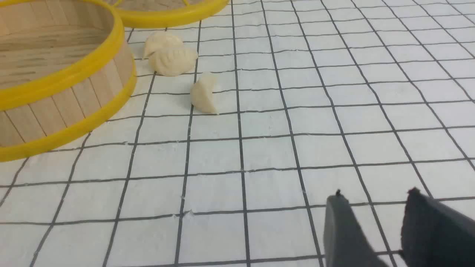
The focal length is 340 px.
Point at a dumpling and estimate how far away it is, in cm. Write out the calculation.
Position in the image: (172, 61)
Edges: (149, 64), (196, 58)
Span in the image = √((196 − 149)² + (64 − 58)²) = 47 px
Physical span ≈ 5.8 cm
Distance = focal length × physical span / span in the image = 340 × 5.8 / 47 = 42.0 cm
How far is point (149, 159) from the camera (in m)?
0.302
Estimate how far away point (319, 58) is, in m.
0.416
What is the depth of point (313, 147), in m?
0.306
